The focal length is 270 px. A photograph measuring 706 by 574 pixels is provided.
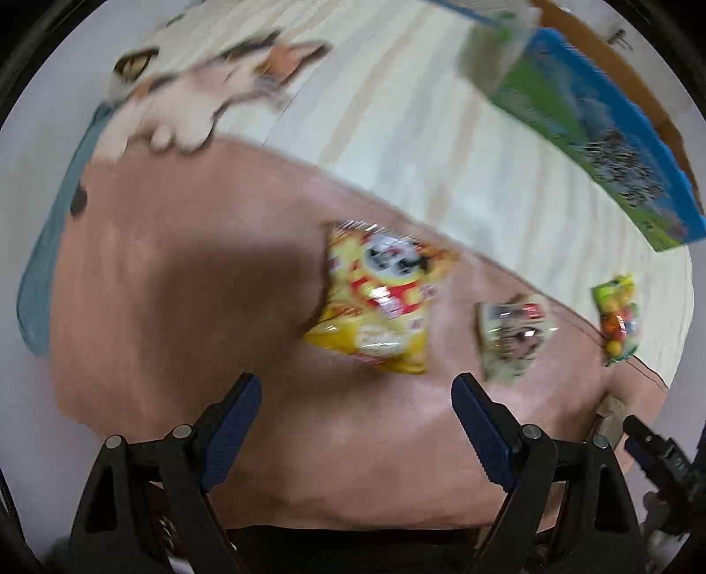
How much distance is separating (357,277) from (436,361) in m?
0.078

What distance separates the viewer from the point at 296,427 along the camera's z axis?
17.3 centimetres

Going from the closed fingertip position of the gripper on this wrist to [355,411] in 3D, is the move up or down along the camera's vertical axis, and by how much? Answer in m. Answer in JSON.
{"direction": "down", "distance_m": 0.043}

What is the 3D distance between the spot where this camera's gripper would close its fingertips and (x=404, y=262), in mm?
68

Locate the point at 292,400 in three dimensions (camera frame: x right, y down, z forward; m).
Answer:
(-0.043, 0.068, 0.170)

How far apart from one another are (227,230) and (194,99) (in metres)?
0.129

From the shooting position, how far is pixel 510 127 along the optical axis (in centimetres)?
16.9

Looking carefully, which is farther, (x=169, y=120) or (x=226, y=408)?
(x=169, y=120)

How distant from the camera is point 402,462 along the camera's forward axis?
0.181m

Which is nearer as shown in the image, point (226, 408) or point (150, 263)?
point (226, 408)

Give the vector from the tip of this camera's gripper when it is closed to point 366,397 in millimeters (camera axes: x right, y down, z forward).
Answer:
(7, 32, 47)

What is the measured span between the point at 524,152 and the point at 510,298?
4.89 inches

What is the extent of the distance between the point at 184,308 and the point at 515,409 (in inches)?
10.20

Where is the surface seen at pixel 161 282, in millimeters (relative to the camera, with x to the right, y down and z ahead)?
(-140, -12, 157)

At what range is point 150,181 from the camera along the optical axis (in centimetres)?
14.9

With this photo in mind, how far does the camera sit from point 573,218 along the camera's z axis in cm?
16.9

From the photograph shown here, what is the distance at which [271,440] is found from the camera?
0.171 m

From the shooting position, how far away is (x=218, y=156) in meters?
0.157

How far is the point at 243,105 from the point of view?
156 millimetres

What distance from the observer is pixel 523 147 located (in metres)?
0.168

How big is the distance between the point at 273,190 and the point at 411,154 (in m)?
0.097

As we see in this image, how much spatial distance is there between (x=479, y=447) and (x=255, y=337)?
0.142 metres

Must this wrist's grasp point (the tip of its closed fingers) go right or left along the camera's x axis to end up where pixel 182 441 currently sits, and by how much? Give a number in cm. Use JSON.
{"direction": "left", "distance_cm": 5.1}

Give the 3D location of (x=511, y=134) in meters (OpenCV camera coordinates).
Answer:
(0.129, -0.138, 0.168)
